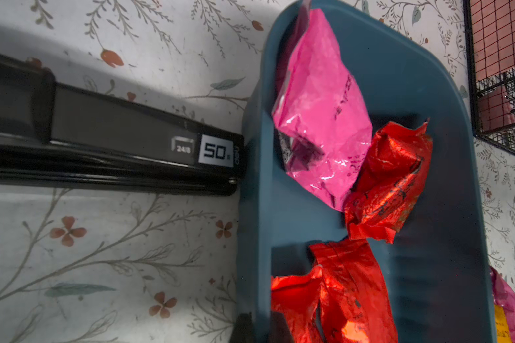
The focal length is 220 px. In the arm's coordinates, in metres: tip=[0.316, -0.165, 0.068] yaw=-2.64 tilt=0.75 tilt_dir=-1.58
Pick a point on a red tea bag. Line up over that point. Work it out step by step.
Red tea bag: pixel (393, 174)
Going straight down, the gripper lands at: (221, 295)
Offset right in the image ≈ 0.112 m
Offset up in the image ≈ 0.077 m
Image right, in the arm's axes = (cos(yaw), sin(yaw)) = (cos(-2.64), sin(-2.64)) = (-0.877, -0.481)
Image up, in the arm's axes = (-sin(yaw), cos(yaw)) = (0.481, -0.877)
Move = offset right × image right + offset up × image up = 0.112 × (-0.877, -0.481) + 0.077 × (0.481, -0.877) = (-0.061, -0.121) m
Target = tip + move = (0.316, -0.165) + (-0.061, -0.121) = (0.255, -0.286) m
Distance to move = √((-0.061)² + (-0.121)²) = 0.136 m
Lined up already (within 0.02 m)? 0.136 ≥ 0.02, so no
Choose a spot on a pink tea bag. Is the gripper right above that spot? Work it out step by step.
Pink tea bag: pixel (322, 124)
Going straight down, the gripper lands at: (221, 295)
Offset right in the image ≈ 0.025 m
Offset up in the image ≈ 0.083 m
Image right, in the arm's axes = (cos(yaw), sin(yaw)) = (cos(-2.64), sin(-2.64)) = (-0.877, -0.481)
Image up, in the arm's axes = (-sin(yaw), cos(yaw)) = (0.481, -0.877)
Move = offset right × image right + offset up × image up = 0.025 × (-0.877, -0.481) + 0.083 × (0.481, -0.877) = (0.018, -0.085) m
Target = tip + move = (0.316, -0.165) + (0.018, -0.085) = (0.334, -0.250) m
Distance to move = √(0.018² + (-0.085)²) = 0.087 m
Lined up (within 0.02 m)? 0.087 ≥ 0.02, so no
